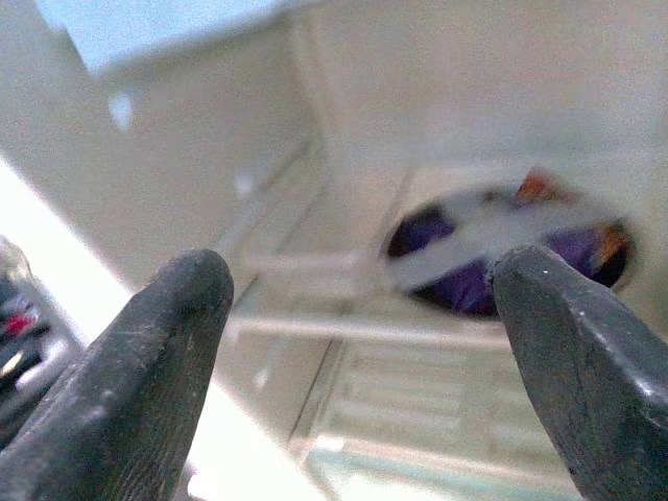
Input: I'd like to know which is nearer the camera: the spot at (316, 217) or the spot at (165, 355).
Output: The spot at (165, 355) is closer.
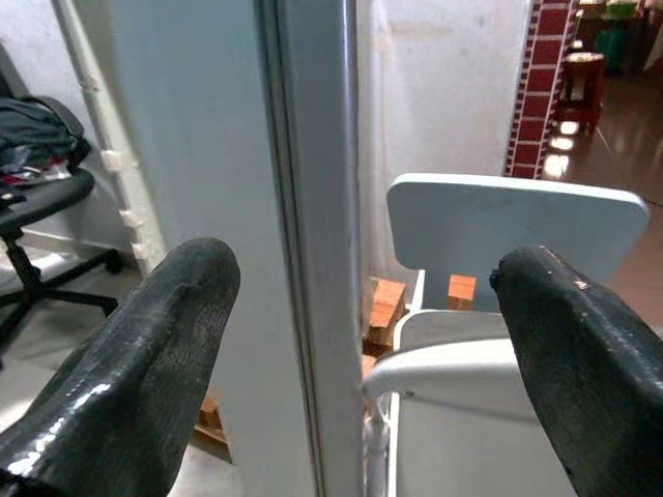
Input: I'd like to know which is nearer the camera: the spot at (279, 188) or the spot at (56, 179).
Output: The spot at (279, 188) is closer.
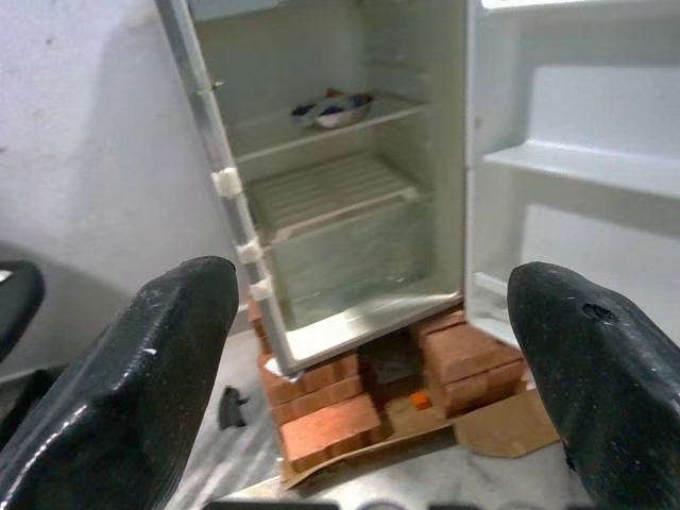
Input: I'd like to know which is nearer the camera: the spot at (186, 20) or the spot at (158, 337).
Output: The spot at (158, 337) is closer.
